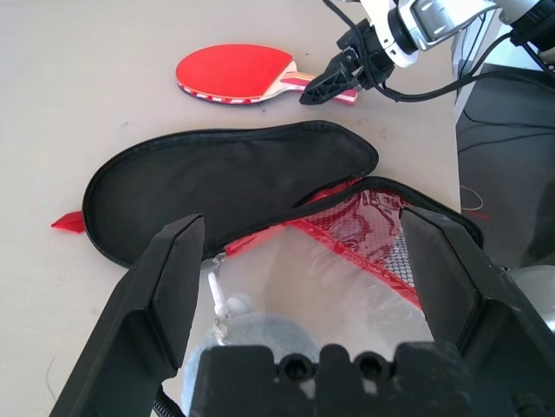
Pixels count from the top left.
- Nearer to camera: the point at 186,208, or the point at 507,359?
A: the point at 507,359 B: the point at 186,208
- A
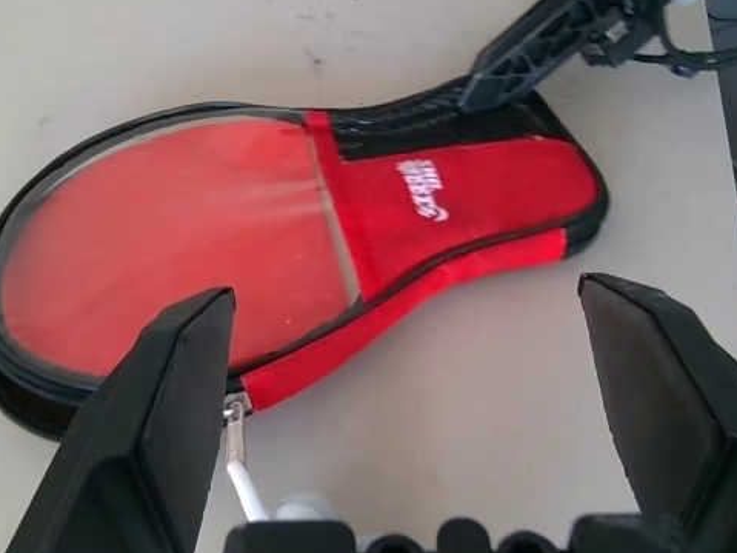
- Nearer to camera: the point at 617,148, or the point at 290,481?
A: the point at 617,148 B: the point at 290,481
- B
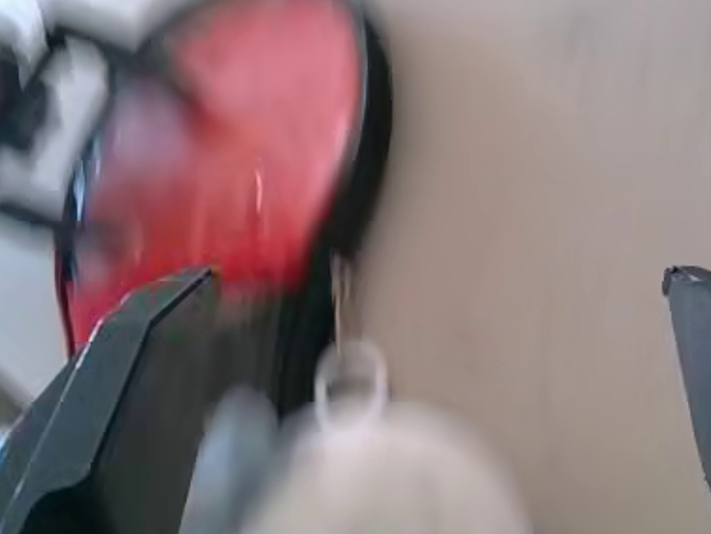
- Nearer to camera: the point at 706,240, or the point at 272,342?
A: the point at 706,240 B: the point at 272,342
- A
